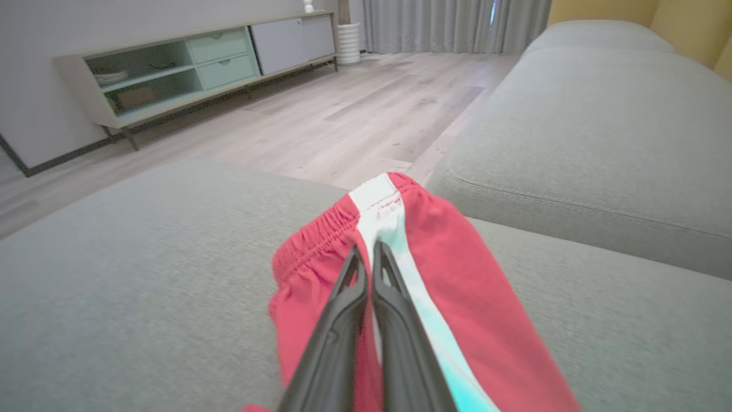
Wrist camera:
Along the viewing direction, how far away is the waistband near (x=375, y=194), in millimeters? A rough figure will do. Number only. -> 123
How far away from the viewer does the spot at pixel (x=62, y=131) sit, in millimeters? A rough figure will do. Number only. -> 1453
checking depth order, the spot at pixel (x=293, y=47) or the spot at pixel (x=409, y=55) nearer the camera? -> spot at pixel (x=293, y=47)
